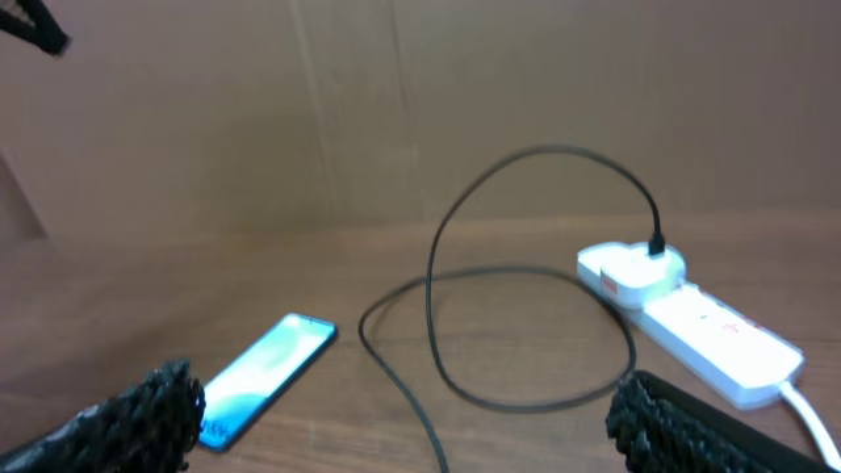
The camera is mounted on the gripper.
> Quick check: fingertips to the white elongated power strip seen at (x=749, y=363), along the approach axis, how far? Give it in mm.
170 mm.
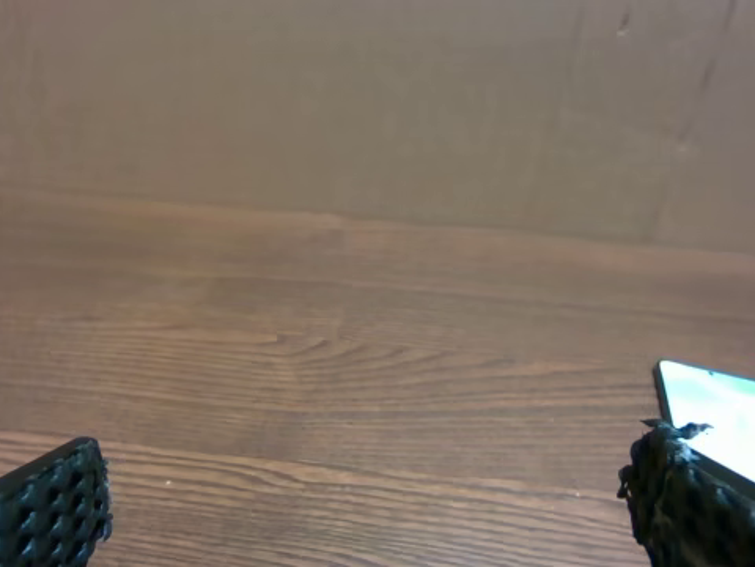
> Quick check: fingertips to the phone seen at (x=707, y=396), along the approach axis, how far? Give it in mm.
218 mm.
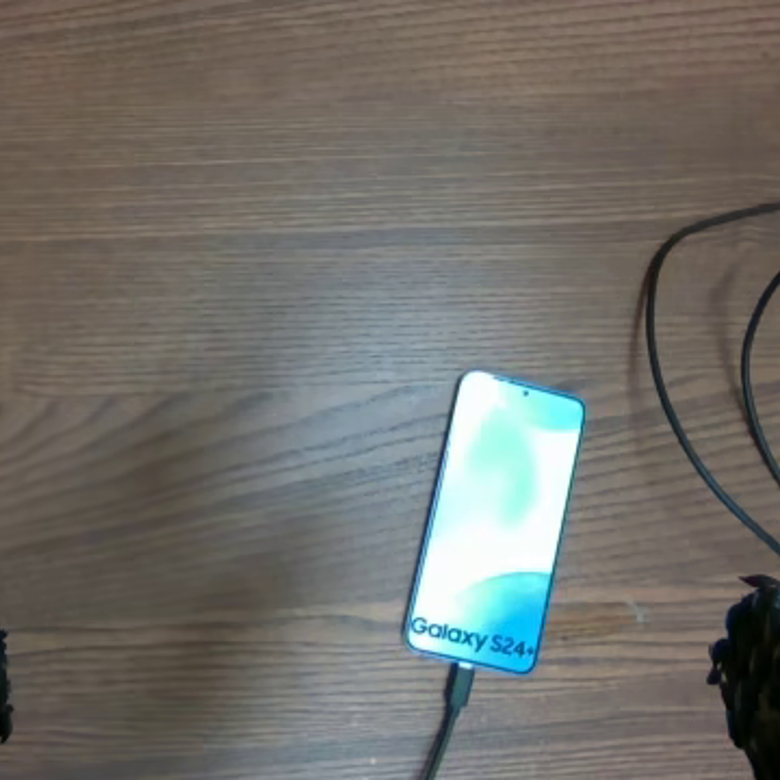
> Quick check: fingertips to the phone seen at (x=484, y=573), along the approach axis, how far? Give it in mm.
235 mm.
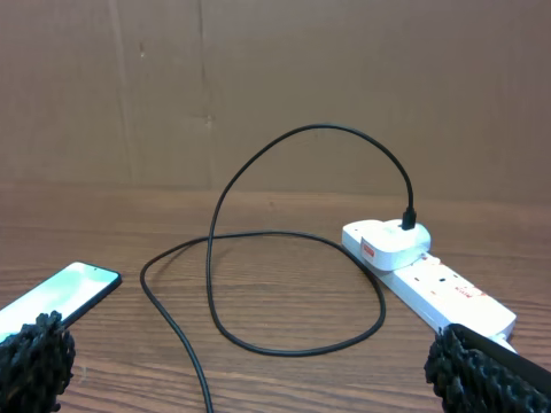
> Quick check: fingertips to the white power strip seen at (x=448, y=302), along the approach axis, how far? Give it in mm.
202 mm.
